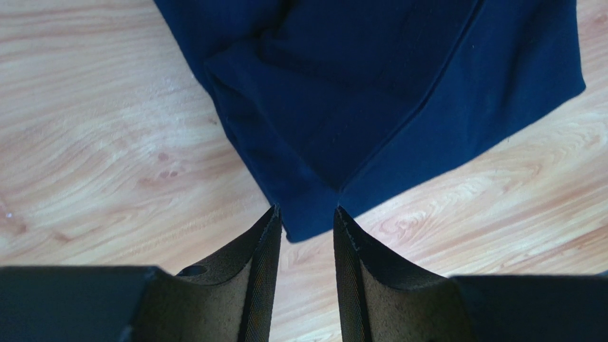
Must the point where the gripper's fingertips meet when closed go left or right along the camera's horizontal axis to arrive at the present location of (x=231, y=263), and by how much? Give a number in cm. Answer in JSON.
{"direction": "left", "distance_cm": 1.9}

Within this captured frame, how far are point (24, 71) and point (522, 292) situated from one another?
0.195m

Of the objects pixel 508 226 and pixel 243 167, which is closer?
pixel 243 167

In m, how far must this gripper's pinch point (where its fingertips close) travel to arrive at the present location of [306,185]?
0.029

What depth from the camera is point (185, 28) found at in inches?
5.53

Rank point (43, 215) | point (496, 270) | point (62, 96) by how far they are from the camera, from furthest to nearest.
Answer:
point (496, 270), point (43, 215), point (62, 96)

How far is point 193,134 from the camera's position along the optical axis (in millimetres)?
168

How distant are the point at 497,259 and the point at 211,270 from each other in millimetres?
278

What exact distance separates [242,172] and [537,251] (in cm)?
27.5

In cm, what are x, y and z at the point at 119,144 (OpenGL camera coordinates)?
(-10.0, 1.6, -16.2)

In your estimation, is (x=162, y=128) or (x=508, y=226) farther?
(x=508, y=226)

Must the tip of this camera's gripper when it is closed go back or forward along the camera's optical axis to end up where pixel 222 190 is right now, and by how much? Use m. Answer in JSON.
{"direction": "forward", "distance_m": 0.036}

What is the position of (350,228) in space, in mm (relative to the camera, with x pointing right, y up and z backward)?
(16, -20, -114)

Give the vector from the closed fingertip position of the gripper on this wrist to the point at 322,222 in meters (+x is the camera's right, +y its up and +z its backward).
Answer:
(0.009, -0.011, -0.041)

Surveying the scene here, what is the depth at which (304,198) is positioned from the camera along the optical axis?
17.9 cm

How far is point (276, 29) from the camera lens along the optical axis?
137mm

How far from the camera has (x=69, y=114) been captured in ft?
0.494

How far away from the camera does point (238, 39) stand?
140 millimetres

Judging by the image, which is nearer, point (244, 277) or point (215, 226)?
point (244, 277)

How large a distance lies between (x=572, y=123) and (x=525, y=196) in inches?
2.45

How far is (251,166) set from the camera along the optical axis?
0.569 feet

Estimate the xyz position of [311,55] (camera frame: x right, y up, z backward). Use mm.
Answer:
(1, 50, -131)

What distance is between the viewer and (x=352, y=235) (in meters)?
0.105

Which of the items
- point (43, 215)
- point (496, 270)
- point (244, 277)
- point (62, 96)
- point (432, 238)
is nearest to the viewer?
point (244, 277)

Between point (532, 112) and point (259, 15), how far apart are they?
181 mm

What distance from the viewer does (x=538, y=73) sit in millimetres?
183

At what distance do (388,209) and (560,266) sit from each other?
8.34 inches
